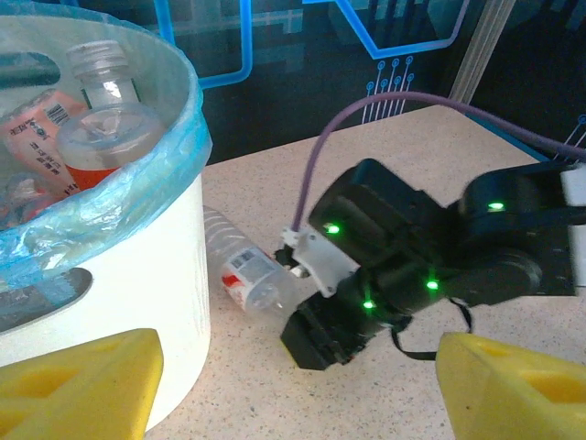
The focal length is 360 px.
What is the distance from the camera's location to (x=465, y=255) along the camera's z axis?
0.743 ft

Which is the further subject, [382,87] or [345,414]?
[382,87]

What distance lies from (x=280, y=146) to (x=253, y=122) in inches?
3.36

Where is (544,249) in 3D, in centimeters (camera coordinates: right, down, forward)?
(14.4, 1.7, 20.3)

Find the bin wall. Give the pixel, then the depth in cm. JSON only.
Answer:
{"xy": [120, 276], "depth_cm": 19.6}

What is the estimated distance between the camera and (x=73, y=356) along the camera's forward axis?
74 mm

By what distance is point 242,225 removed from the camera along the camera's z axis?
54.1 centimetres

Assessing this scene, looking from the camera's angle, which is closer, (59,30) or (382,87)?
(59,30)

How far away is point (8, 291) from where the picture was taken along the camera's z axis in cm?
15.8

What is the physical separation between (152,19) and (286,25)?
0.199 metres

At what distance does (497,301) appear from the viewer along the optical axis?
0.222 meters

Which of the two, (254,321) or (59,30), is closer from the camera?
(59,30)

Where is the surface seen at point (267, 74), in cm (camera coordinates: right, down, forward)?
(-4.1, -23.9, 58.7)

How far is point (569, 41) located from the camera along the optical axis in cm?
64.7

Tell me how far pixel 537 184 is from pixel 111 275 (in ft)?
0.852

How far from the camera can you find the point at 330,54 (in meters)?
0.623

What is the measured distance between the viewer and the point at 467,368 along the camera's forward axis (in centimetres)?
7.8

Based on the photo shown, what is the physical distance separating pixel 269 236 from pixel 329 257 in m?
0.197
